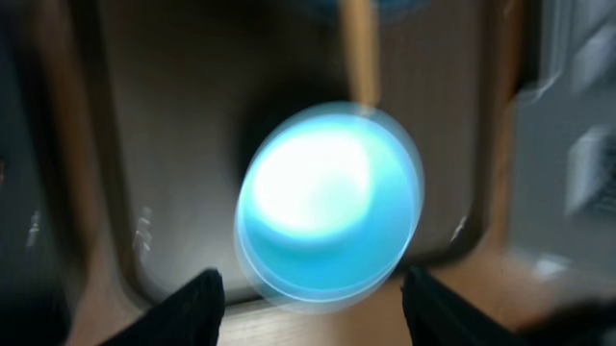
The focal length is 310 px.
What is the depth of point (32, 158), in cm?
17.9
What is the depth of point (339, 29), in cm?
22.2
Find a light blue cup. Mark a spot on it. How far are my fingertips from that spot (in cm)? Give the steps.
Where the fingertips would meet: at (307, 284), depth ≈ 9.5 cm
Light blue cup: at (328, 211), depth ≈ 23.8 cm
Ahead = object depth − fingertip depth = 23.8 − 9.5 = 14.3 cm
Right of the fingertips ≈ 1.5 cm
Down from the fingertips ≈ -0.5 cm
Straight-line distance = √(ahead² + right² + down²) = √(14.3² + 1.5² + (-0.5)²) = 14.4 cm
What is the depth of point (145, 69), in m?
0.190
